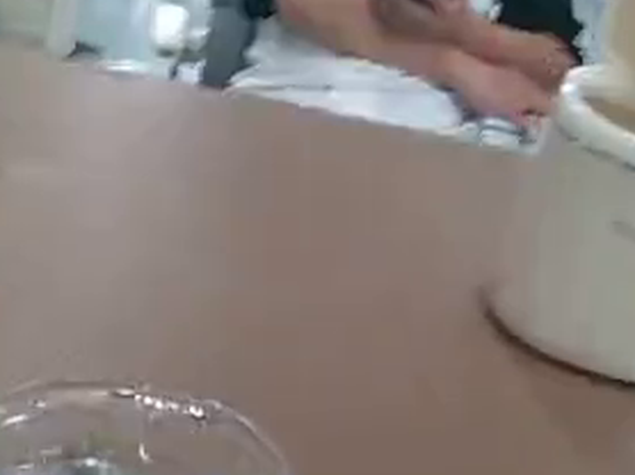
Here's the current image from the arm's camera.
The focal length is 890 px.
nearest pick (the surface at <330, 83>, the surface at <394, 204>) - The surface at <394, 204>.
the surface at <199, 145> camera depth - 67 cm.
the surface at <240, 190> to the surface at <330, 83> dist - 65 cm.
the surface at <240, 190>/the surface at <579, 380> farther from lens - The surface at <240, 190>.
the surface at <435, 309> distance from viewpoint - 55 cm.
